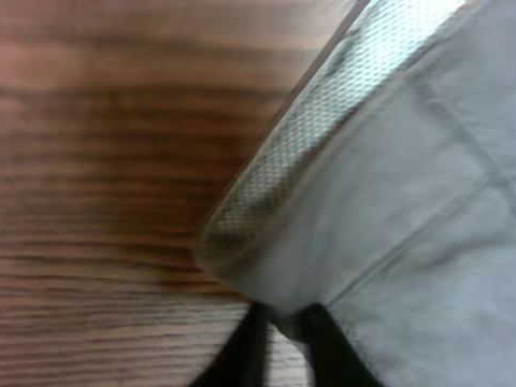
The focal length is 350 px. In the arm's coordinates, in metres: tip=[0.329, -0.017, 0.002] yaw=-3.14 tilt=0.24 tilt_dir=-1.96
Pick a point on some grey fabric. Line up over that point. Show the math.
Grey fabric: at (452, 229)
Where the gripper would land: (284, 298)
Error right in the picture: about 0.051 m
Error up in the picture: about 0.021 m
Picture right, in the arm's axes = (cos(yaw), sin(yaw)) = (cos(-3.14), sin(-3.14)) = (-1.000, -0.002)
Picture up, in the arm's axes = (-sin(yaw), cos(yaw)) = (0.002, -1.000)
Move = error right * picture right + error up * picture up = 0.051 * (-1.000, -0.002) + 0.021 * (0.002, -1.000) = (-0.051, -0.021) m
Goal = tip + move = (0.329, -0.017) + (-0.051, -0.021) = (0.278, -0.038) m
Distance to move = sqrt((-0.051)^2 + (-0.021)^2) = 0.055 m
Lined up already (within 0.02 m)? 0.055 >= 0.02, so no
